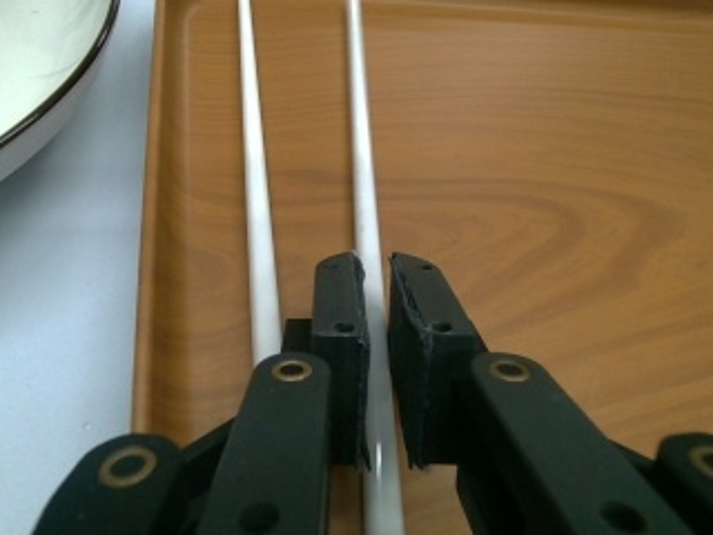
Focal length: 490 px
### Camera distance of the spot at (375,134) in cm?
15.2

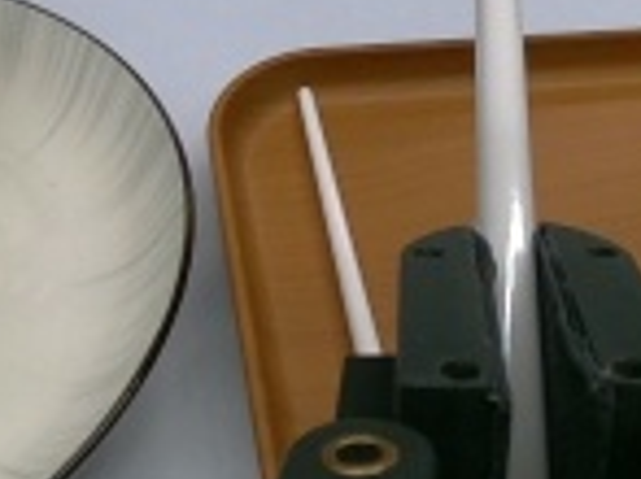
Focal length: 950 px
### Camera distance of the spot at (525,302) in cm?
9.9

